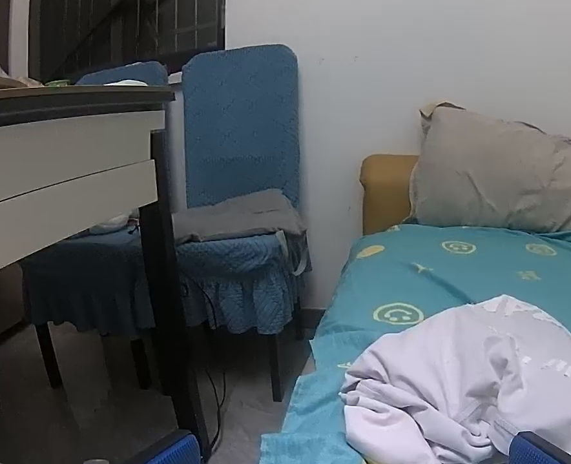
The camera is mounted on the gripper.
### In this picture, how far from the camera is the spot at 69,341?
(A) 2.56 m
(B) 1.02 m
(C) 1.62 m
C

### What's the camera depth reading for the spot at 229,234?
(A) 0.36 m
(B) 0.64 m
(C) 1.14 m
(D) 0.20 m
C

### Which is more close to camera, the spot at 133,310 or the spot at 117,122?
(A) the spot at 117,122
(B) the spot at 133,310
A

